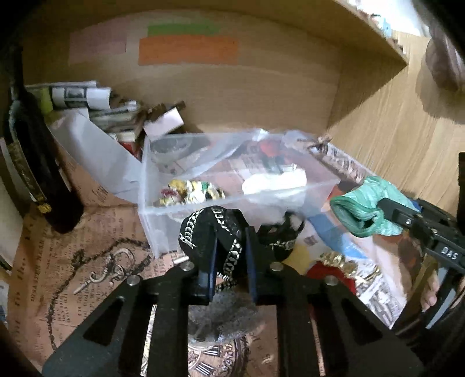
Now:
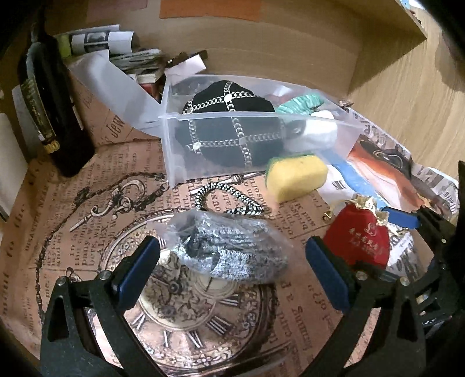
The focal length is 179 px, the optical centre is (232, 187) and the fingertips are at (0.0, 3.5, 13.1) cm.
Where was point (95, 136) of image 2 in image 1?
[83, 196]
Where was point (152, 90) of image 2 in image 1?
[132, 148]
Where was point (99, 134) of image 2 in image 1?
[86, 195]
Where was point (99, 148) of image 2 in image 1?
[87, 208]
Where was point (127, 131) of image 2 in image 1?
[112, 198]
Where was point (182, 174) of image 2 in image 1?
[165, 247]
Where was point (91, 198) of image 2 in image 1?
[88, 263]
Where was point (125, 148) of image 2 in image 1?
[112, 212]
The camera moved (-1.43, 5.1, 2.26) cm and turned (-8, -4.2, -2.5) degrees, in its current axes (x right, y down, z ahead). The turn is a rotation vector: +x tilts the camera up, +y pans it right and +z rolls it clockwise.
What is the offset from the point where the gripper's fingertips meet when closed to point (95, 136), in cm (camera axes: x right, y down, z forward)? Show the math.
Match in image 1: (83, 196)
Lens distortion: too large to triangulate
Estimated depth: about 19.9 cm
Right of the camera: about -20.3 cm
Down from the camera: about -7.6 cm
Offset = (right, down, depth) - fingertips = (-20.3, -7.6, 19.9) - (0.0, 3.5, 13.1) = (-20.3, -11.1, 6.8) cm
Between the fingers? no
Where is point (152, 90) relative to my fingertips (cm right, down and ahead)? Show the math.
Match in image 1: (132, 148)
Lens distortion: too large to triangulate
Estimated depth: about 24.8 cm
Right of the camera: about -13.6 cm
Down from the camera: about -16.4 cm
Offset = (right, down, depth) - fingertips = (-13.6, -16.4, 24.8) - (0.0, 3.5, 13.1) = (-13.6, -19.9, 11.7) cm
Between the fingers? no
